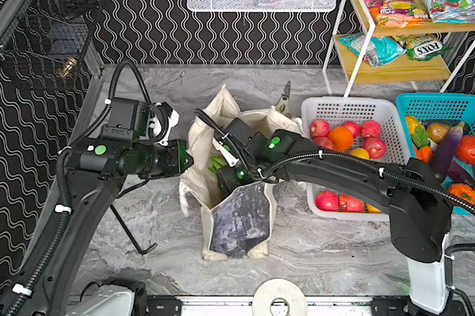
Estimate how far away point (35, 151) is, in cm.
92.1
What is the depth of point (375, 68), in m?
1.001
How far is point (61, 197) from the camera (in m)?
0.469
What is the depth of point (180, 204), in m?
0.715
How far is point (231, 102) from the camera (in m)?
0.814
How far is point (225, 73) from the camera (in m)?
1.214
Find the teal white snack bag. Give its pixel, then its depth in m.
(381, 50), 1.016 m
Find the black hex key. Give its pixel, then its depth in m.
(154, 245), 0.858 m
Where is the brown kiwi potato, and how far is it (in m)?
(436, 132), 1.006 m
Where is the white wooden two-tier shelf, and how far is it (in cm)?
(420, 30), 84.2 cm
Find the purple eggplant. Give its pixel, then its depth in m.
(446, 150), 0.959 m
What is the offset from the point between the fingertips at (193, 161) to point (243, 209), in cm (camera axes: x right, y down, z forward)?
10.7, 9.3, -2.7
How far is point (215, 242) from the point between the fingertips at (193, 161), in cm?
17.6
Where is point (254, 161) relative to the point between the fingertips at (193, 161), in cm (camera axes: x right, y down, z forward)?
12.7, -2.1, -13.3
